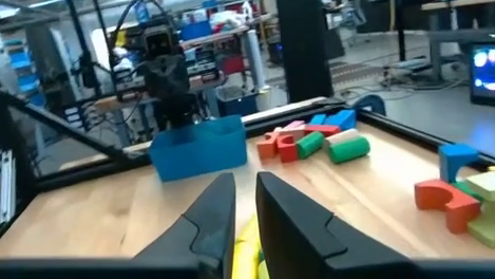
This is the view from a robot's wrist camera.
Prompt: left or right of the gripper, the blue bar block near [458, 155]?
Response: Right, that's it.

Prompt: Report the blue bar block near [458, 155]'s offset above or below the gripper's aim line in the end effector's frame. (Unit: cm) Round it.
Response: Go 10 cm down.

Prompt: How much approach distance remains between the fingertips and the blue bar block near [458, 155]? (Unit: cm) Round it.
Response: Roughly 24 cm ahead of the tips.

